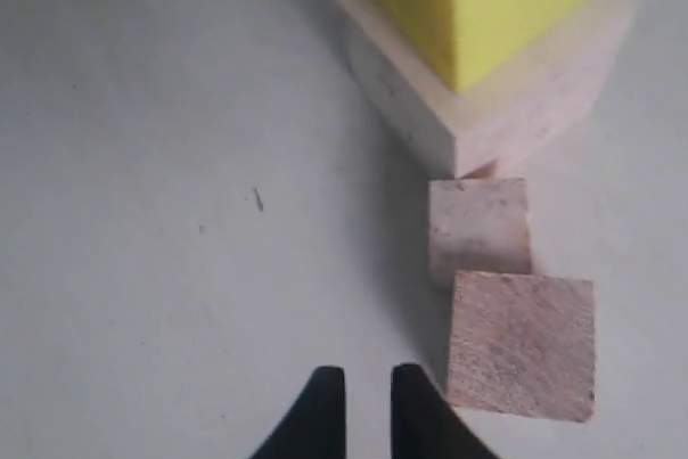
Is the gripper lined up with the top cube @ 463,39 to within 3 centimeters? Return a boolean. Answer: False
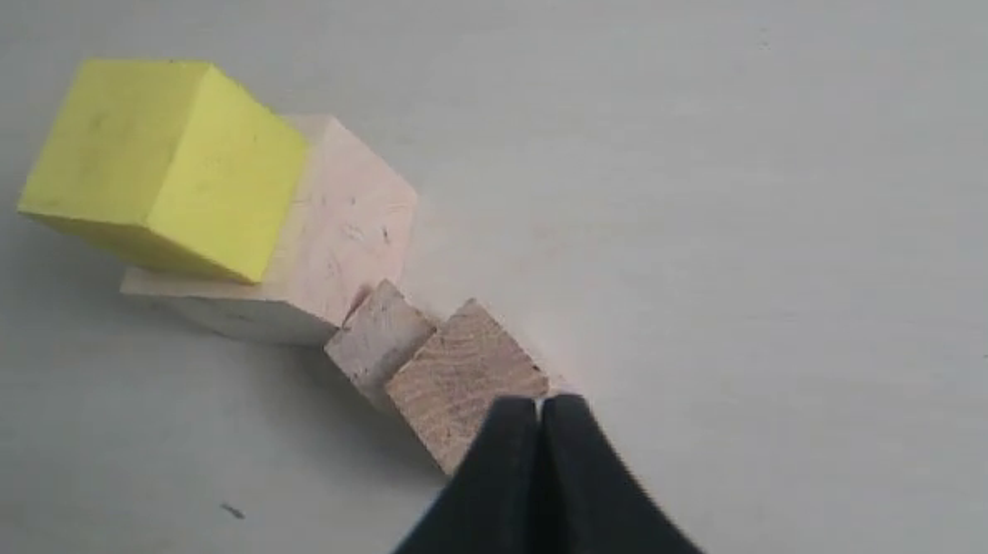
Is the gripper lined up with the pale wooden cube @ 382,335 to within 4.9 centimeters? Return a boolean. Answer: False
